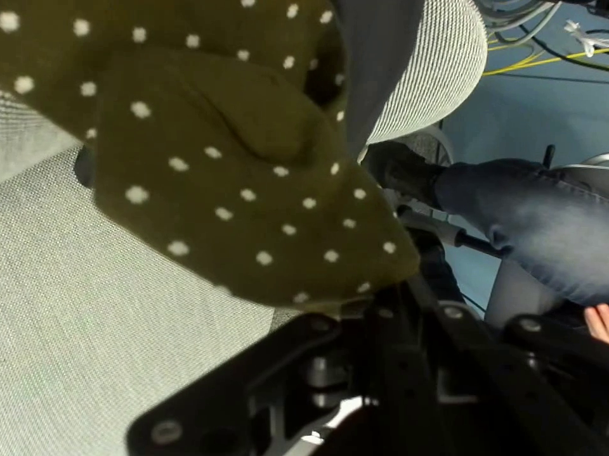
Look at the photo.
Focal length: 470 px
**Question:** Looking at this photo, what's the depth of the surface at [457, 26]?
A. 24.1 centimeters
B. 12.0 centimeters
**Answer:** A. 24.1 centimeters

**Question:** If I'm looking through this camera, how far away is the surface at [472, 107]?
A. 35.2 centimeters
B. 153.5 centimeters
C. 73.5 centimeters
**Answer:** B. 153.5 centimeters

**Question:** Depth of the surface at [9, 197] from the viewer?
A. 20.0 centimeters
B. 43.0 centimeters
C. 92.5 centimeters
**Answer:** B. 43.0 centimeters

**Question:** What is the direct line distance between the surface at [99, 397] and the surface at [361, 198]?
A. 52.6 centimeters
B. 114.1 centimeters
**Answer:** A. 52.6 centimeters

**Question:** How far from the camera would you say the surface at [542, 98] is?
A. 137.6 centimeters
B. 286.4 centimeters
C. 66.1 centimeters
**Answer:** A. 137.6 centimeters

